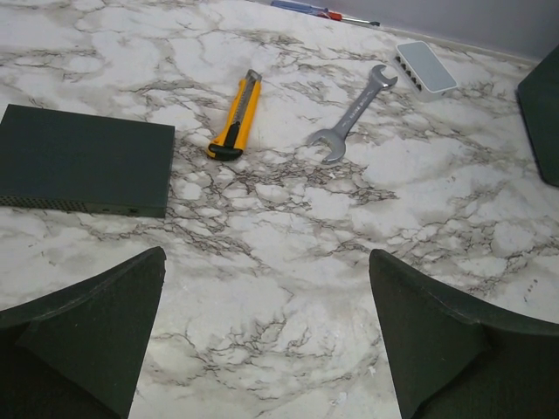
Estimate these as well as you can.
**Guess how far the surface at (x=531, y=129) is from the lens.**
0.552 m

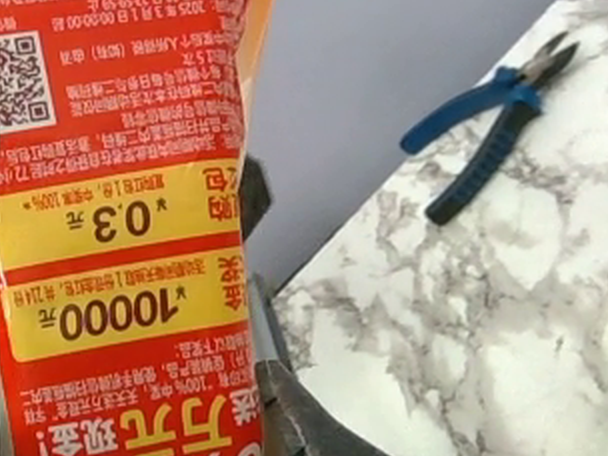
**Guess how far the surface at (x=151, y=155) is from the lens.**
0.094 m

